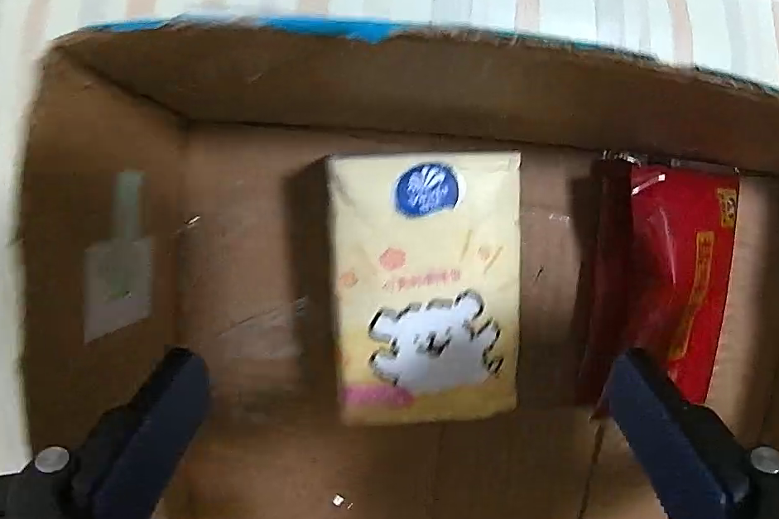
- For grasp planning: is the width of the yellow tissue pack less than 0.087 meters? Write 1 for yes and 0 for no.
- 1
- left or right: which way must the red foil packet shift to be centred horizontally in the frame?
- Left
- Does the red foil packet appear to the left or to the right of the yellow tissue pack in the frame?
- Right
